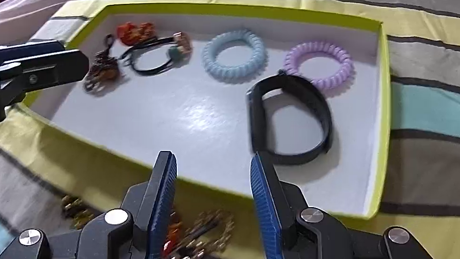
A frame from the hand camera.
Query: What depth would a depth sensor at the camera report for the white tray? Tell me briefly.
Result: From the lens, the white tray is about 21.5 cm away.
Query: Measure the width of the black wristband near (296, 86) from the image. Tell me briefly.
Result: The width across the black wristband near (296, 86) works out to 5.2 cm.
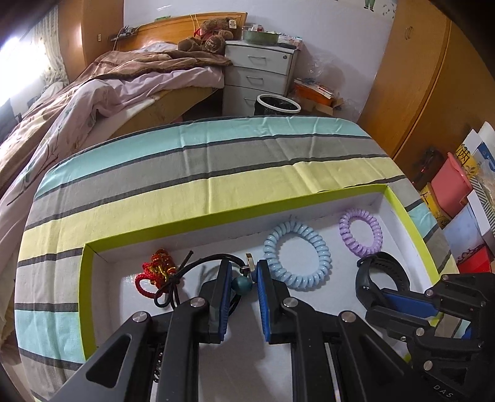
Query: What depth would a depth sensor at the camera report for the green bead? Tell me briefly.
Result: From the lens, the green bead is about 11.5 cm away.
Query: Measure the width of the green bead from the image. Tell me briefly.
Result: The width across the green bead works out to 1.3 cm.
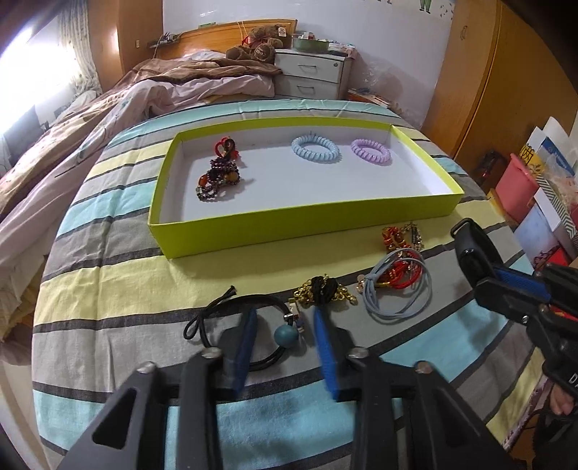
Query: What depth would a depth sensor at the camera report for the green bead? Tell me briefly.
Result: From the lens, the green bead is about 11.0 cm away.
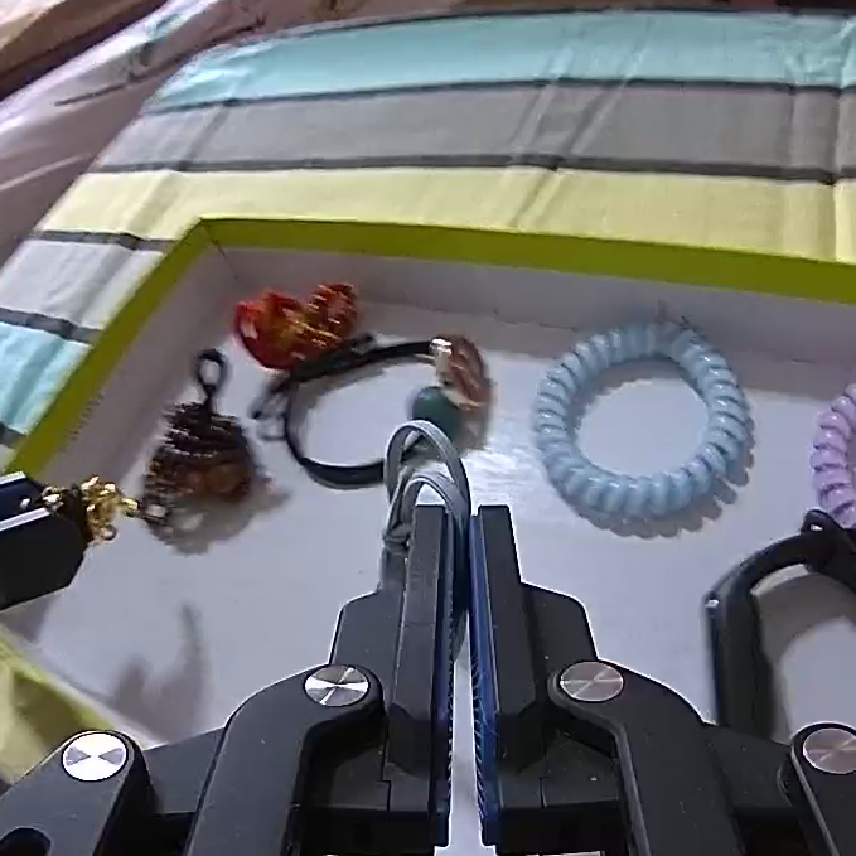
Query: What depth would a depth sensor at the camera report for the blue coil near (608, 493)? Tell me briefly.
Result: From the lens, the blue coil near (608, 493) is about 17.3 cm away.
